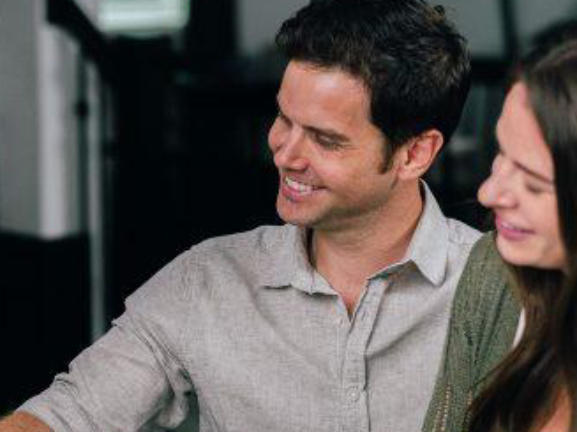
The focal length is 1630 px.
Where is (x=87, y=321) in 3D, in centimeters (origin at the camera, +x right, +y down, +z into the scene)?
(-66, 35, 532)

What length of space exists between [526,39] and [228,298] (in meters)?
6.51

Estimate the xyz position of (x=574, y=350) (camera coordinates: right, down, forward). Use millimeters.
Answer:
(287, 135, 1665)

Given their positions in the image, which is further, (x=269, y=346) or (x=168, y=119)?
(x=168, y=119)

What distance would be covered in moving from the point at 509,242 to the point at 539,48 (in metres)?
0.21

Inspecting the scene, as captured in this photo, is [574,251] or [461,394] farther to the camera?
[461,394]

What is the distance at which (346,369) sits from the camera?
87.7 inches

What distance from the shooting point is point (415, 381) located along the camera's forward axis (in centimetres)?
224

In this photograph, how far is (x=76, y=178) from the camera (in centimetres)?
545

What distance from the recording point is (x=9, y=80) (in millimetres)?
5398

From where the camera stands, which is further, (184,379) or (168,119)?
(168,119)

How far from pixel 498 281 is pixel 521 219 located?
0.28 metres

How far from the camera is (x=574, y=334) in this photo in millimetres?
1660

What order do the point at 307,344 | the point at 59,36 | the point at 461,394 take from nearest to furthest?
the point at 461,394
the point at 307,344
the point at 59,36

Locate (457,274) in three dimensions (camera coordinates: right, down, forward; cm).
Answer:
(23, 8, 229)

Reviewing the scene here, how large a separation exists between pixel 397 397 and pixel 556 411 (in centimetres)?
48

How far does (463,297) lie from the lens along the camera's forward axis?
1931 millimetres

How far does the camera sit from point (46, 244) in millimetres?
5333

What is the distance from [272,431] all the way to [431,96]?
51 centimetres

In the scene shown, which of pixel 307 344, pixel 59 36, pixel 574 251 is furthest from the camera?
pixel 59 36

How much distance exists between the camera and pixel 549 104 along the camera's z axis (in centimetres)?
159

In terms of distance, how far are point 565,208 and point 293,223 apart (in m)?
0.69

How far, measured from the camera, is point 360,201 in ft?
7.33
